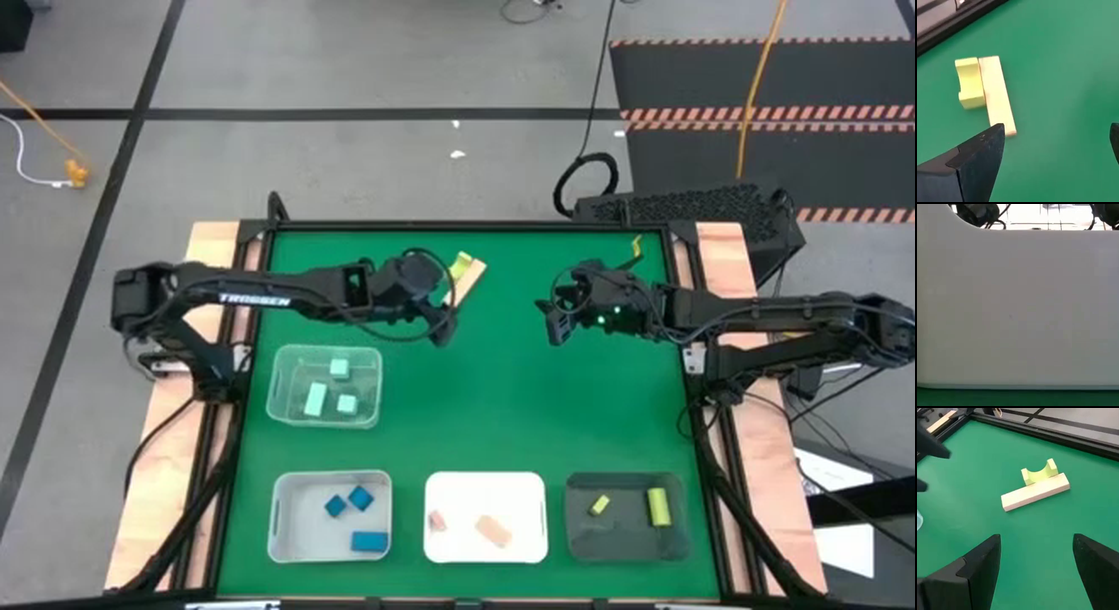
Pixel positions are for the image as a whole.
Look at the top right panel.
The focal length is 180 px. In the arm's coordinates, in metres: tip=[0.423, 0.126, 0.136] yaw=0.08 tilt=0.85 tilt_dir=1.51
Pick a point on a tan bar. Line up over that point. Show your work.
Tan bar: at (996, 94)
Where the gripper would land: (1032, 168)
Offset right in the picture ≈ -0.052 m
Offset up in the picture ≈ 0.091 m
Picture right, in the arm's axes = (cos(yaw), sin(yaw)) = (cos(0.08), sin(0.08)) = (0.997, 0.080)
Picture up, in the arm's axes = (-sin(yaw), cos(yaw)) = (-0.080, 0.997)
Move = offset right × picture right + offset up × picture up = -0.052 × (0.997, 0.080) + 0.091 × (-0.080, 0.997) = (-0.059, 0.087) m
New position = tip + move = (0.423, 0.126) + (-0.059, 0.087) = (0.364, 0.213) m
Length of the move = √((-0.059)² + 0.087²) = 0.105 m
Lined up before the move (within 0.02 m)? 0.105 ≥ 0.02, so no
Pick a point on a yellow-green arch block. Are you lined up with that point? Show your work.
Yellow-green arch block: at (968, 83)
Where the gripper would land: (1032, 168)
Offset right in the picture ≈ -0.090 m
Offset up in the picture ≈ 0.104 m
Picture right, in the arm's axes = (cos(yaw), sin(yaw)) = (cos(0.08), sin(0.08)) = (0.997, 0.080)
Picture up, in the arm's axes = (-sin(yaw), cos(yaw)) = (-0.080, 0.997)
Move = offset right × picture right + offset up × picture up = -0.090 × (0.997, 0.080) + 0.104 × (-0.080, 0.997) = (-0.098, 0.096) m
New position = tip + move = (0.423, 0.126) + (-0.098, 0.096) = (0.325, 0.222) m
Length of the move = √((-0.098)² + 0.096²) = 0.137 m
Lined up (within 0.02 m)? 0.137 ≥ 0.02, so no
